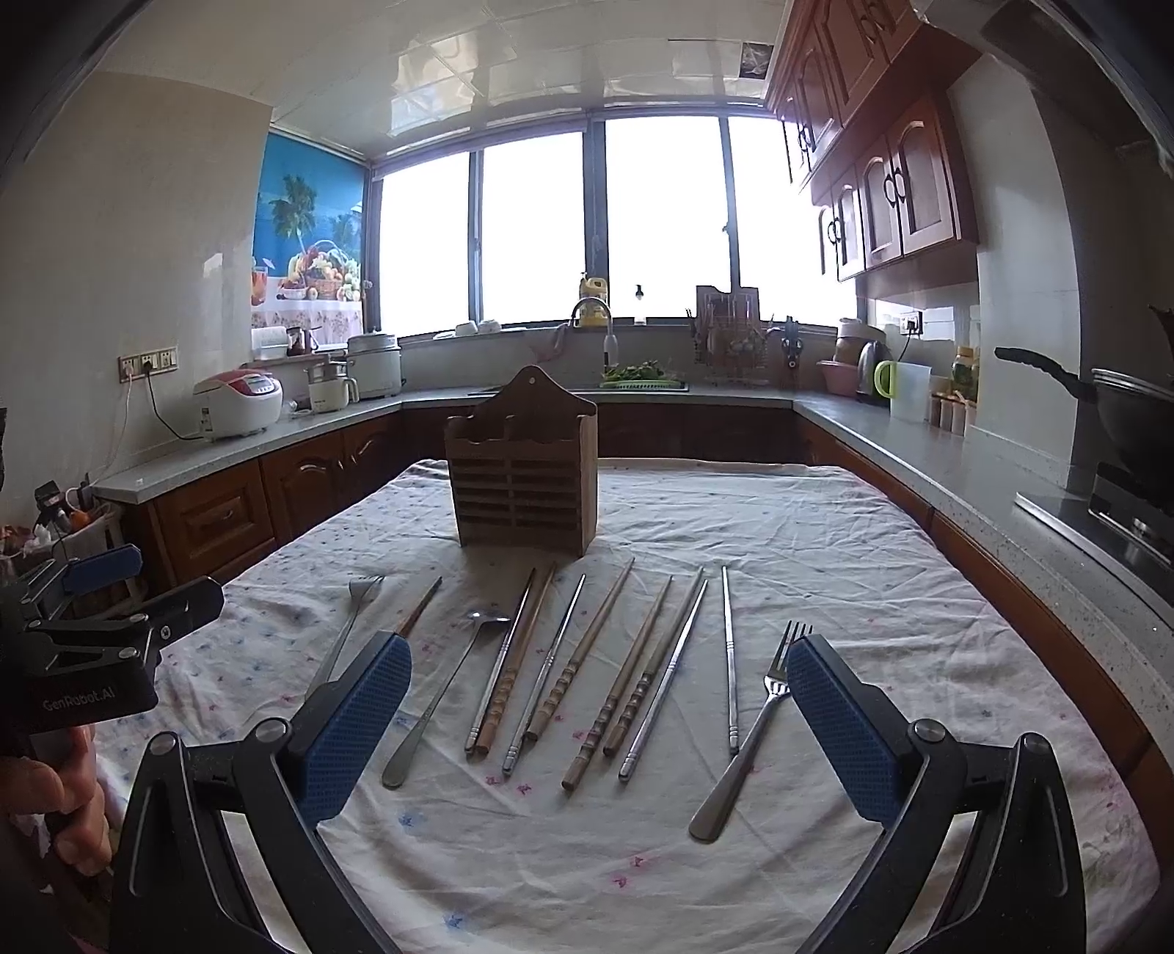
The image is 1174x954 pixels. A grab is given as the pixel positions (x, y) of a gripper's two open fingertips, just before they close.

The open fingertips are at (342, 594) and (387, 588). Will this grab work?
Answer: Yes

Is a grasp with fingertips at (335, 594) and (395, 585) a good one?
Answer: Yes

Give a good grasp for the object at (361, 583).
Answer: [[340, 597], [390, 585]]

